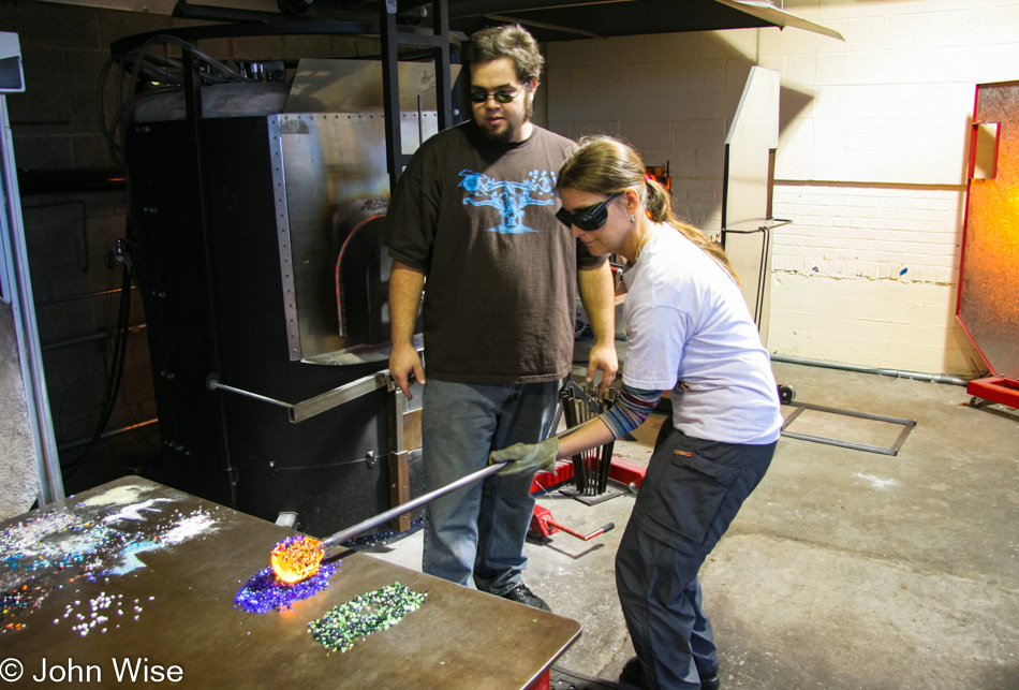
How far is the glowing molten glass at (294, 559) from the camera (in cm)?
160.4
